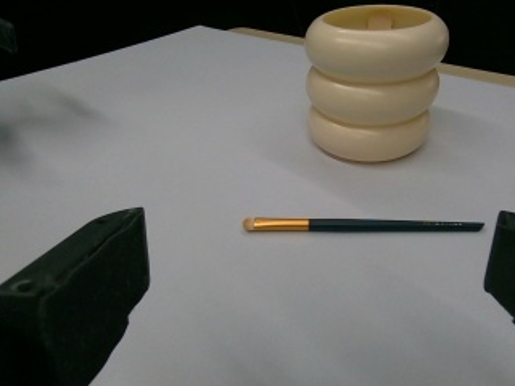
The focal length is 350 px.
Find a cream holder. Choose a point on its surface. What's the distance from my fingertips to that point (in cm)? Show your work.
Where the fingertips would meet: at (308, 213), depth ≈ 11.2 cm
Cream holder: at (375, 44), depth ≈ 22.7 cm
Forward = object depth − fingertip depth = 22.7 − 11.2 = 11.5 cm
Right of the fingertips ≈ 5.3 cm
Down from the fingertips ≈ -10.3 cm
Distance = √(forward² + right² + down²) = √(11.5² + 5.3² + (-10.3)²) = 16.3 cm
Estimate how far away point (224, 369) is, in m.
0.16
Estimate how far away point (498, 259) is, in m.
0.09
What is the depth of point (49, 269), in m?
0.06
